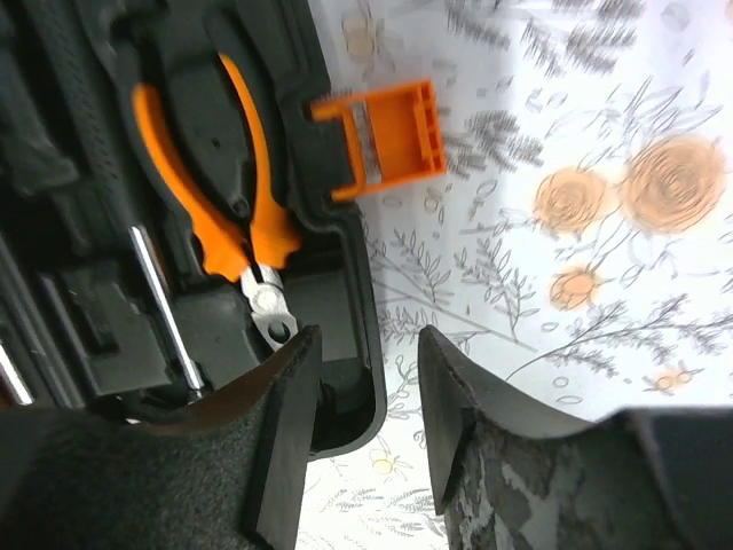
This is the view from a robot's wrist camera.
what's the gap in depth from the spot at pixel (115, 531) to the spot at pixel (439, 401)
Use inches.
2.6 inches
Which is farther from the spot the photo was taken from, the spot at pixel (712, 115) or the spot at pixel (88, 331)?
The spot at pixel (88, 331)
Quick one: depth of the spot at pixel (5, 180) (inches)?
6.8 inches
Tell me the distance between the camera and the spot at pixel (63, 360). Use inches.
7.6 inches
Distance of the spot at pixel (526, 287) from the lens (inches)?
7.8 inches
